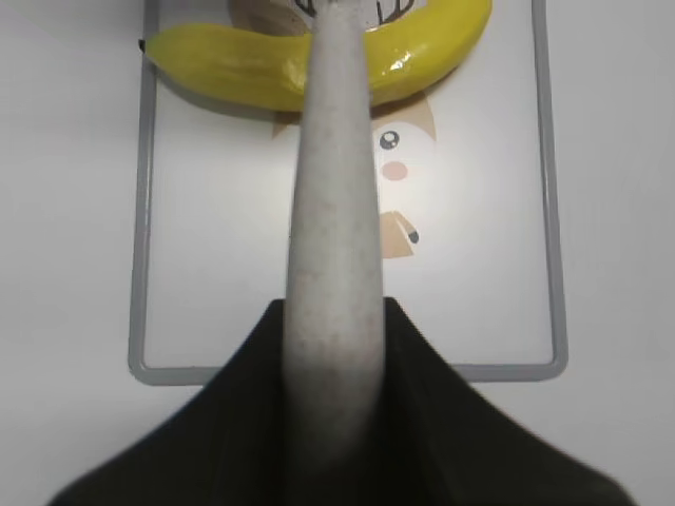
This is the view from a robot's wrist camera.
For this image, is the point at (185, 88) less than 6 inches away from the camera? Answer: No.
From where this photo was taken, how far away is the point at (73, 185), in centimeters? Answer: Approx. 28 centimeters.
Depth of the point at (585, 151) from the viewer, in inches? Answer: Approx. 11 inches.
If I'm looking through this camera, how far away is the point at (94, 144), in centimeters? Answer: Approx. 28 centimeters.
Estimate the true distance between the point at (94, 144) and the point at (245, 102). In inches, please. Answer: Approx. 3 inches.
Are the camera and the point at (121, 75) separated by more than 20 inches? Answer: No.
